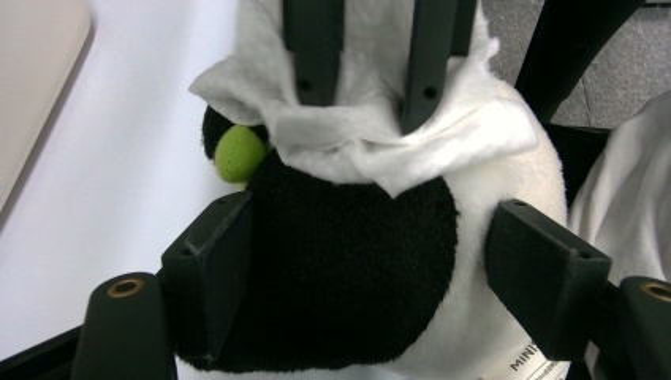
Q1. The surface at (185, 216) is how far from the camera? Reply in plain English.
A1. The depth of the surface at (185, 216) is 23.0 cm.

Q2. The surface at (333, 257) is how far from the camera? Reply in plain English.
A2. The depth of the surface at (333, 257) is 8.6 cm.

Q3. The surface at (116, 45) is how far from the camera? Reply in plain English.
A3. The depth of the surface at (116, 45) is 27.8 cm.

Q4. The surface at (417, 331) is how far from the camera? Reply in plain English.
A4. The depth of the surface at (417, 331) is 8.7 cm.

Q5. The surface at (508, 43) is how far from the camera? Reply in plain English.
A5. The depth of the surface at (508, 43) is 103.2 cm.

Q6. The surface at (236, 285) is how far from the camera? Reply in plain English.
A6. The depth of the surface at (236, 285) is 8.0 cm.

